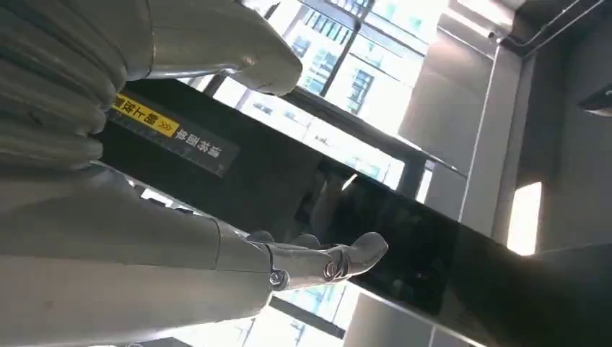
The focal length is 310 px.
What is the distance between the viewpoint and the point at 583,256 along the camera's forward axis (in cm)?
38.2

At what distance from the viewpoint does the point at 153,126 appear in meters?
0.411

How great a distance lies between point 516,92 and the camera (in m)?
3.123

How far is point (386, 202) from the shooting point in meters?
0.448

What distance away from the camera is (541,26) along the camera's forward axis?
3.083m

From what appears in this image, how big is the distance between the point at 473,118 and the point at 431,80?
0.568 meters

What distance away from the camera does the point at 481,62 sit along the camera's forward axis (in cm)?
333.6

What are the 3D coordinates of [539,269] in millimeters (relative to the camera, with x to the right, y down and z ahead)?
(324, 130, 432)

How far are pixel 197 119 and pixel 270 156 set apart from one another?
0.111 metres

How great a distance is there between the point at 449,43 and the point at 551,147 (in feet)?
4.849

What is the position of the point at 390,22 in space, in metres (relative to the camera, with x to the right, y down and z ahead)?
(0.925, -1.726, 3.482)

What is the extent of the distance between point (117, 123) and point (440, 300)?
489 millimetres

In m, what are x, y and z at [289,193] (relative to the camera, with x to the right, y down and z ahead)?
(-0.025, 0.023, 0.424)

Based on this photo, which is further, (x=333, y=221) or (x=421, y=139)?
(x=421, y=139)

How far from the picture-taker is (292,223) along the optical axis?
1.358 feet

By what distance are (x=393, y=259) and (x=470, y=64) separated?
11.681 ft

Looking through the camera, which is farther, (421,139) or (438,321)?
(421,139)

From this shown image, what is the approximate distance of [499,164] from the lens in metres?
2.850

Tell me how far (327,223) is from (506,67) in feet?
12.017

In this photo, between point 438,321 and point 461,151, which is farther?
point 461,151

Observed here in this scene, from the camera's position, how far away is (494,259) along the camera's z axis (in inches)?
17.95
